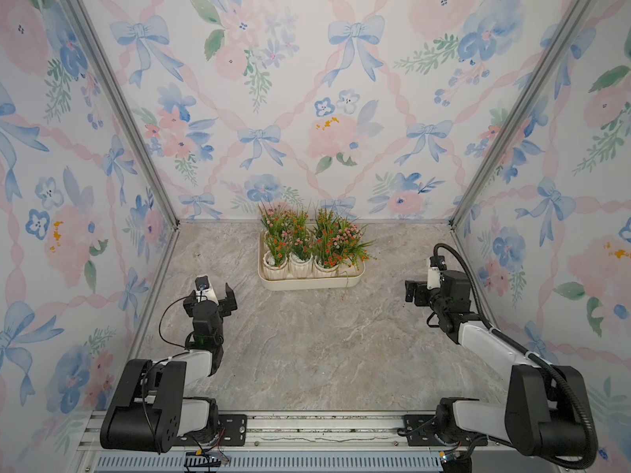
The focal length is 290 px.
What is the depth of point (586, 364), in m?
0.695
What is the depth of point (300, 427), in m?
0.771
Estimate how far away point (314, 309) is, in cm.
98.4
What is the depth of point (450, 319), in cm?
66.8
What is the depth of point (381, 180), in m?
1.118
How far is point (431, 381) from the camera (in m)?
0.838
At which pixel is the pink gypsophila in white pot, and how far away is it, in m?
(275, 220), 1.001 m
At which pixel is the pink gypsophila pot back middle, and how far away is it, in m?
(301, 257), 1.031 m
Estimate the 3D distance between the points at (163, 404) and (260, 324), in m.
0.516
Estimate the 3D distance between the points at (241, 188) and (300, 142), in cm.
30.1
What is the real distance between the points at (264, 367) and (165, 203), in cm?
75.3
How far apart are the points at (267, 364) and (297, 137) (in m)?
0.734
